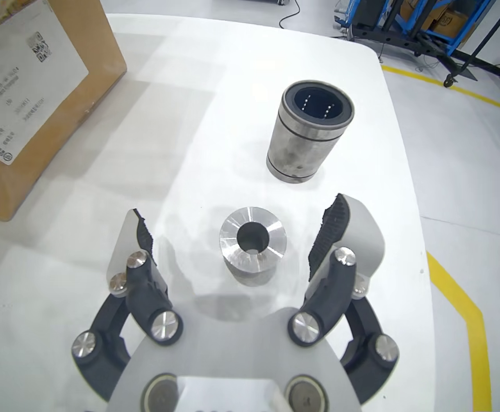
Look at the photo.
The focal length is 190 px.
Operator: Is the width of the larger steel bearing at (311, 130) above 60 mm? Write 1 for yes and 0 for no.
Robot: 0
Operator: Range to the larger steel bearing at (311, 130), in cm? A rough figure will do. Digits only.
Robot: 12
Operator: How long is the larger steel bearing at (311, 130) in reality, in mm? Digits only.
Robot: 84
